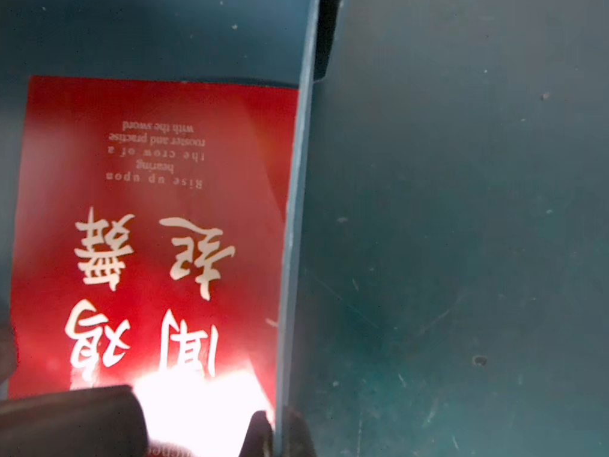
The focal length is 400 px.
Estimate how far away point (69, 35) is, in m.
0.152
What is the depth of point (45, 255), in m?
0.146
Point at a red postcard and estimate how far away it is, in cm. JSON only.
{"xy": [155, 164], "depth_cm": 14.4}
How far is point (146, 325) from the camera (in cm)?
14.2
